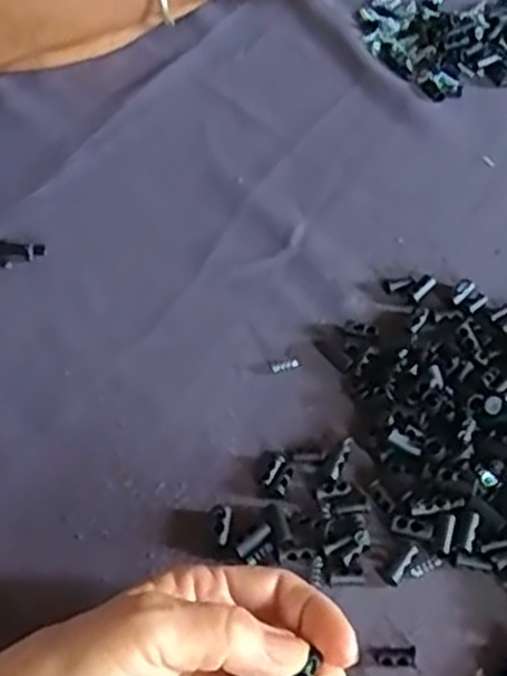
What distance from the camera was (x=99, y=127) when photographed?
54.8cm

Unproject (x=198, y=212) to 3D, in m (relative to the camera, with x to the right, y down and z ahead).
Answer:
(-0.033, -0.076, 0.488)

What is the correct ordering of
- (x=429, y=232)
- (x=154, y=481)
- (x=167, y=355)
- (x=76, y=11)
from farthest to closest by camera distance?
1. (x=76, y=11)
2. (x=429, y=232)
3. (x=167, y=355)
4. (x=154, y=481)

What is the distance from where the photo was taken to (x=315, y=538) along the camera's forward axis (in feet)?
1.179

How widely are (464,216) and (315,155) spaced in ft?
0.342

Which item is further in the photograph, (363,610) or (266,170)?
(266,170)

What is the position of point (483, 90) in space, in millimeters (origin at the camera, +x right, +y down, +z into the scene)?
(160, -172, 556)

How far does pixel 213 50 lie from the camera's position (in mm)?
602

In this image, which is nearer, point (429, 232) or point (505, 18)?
point (429, 232)

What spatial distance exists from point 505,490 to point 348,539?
73 mm

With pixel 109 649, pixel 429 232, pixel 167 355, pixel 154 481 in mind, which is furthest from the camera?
pixel 429 232

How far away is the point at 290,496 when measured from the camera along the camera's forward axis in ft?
1.220

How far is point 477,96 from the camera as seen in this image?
1.811 ft

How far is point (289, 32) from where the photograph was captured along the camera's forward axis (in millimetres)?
608

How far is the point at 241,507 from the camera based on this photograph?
370mm

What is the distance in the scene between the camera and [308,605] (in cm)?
30.4

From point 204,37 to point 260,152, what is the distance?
148 mm

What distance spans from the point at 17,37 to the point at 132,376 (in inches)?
11.53

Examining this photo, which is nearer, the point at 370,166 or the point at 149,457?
the point at 149,457

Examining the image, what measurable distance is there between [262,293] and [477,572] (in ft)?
0.605

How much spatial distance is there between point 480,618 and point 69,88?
43.9 cm

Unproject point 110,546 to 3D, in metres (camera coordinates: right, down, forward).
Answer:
(-0.063, 0.091, 0.366)

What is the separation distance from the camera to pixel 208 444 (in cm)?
39.3
